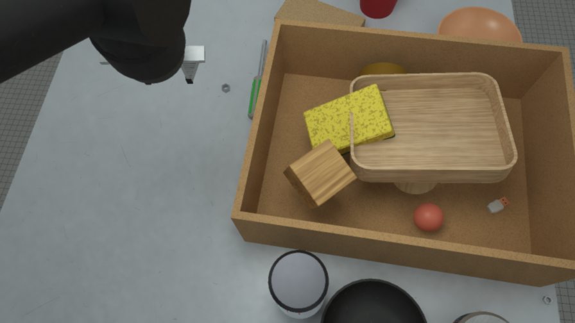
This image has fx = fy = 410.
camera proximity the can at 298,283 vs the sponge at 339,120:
The can.
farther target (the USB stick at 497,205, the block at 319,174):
The USB stick.
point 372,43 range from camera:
59.8 centimeters.
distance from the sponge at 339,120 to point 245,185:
15.2 centimeters.
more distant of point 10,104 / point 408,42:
Point 10,104.
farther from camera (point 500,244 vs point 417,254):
Point 500,244.
